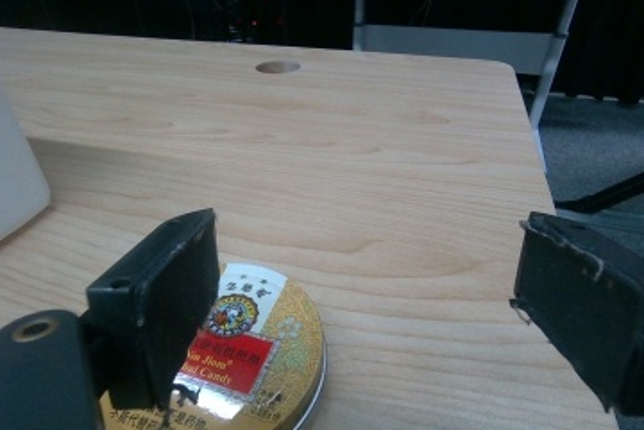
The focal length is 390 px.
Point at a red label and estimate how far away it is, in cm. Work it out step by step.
Pixel: (224, 362)
Endpoints: (218, 385), (234, 337)
Size in the image = sqrt((234 - 218)^2 + (385 - 337)^2) = 51 px
Real size: about 1.5 cm
Depth = focal length * real size / size in the image = 390 * 1.5 / 51 = 11.5 cm
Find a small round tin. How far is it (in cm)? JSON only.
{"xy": [254, 369], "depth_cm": 11.3}
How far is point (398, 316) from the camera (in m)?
0.156
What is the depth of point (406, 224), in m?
0.203
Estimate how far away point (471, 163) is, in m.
0.252
